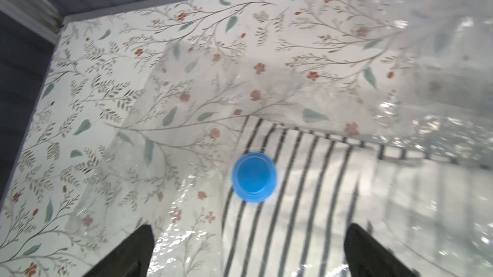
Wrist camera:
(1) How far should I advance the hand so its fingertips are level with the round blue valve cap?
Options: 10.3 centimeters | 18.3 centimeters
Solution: 10.3 centimeters
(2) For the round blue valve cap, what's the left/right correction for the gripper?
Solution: Right: 0.7 centimeters.
